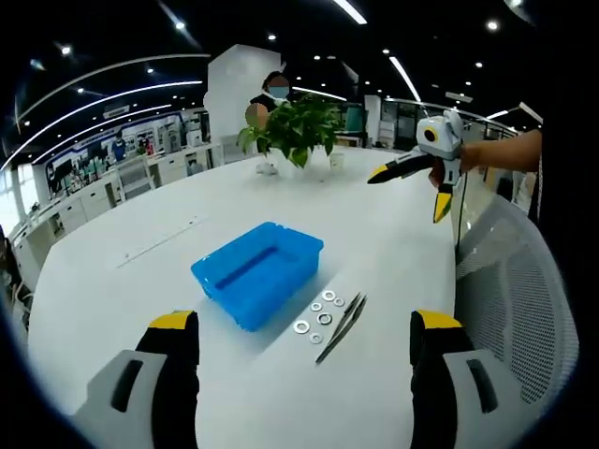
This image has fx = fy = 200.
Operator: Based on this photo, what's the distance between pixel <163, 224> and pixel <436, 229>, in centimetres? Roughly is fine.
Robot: It comes to 73 centimetres.
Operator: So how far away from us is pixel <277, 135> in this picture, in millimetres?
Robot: 644 millimetres, roughly.
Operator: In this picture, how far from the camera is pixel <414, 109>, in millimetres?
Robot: 4326 millimetres, roughly.
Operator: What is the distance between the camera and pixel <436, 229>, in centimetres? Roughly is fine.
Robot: I'd estimate 42 centimetres.
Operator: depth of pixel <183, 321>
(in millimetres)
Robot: Approximately 78 millimetres.
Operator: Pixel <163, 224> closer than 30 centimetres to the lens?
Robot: no
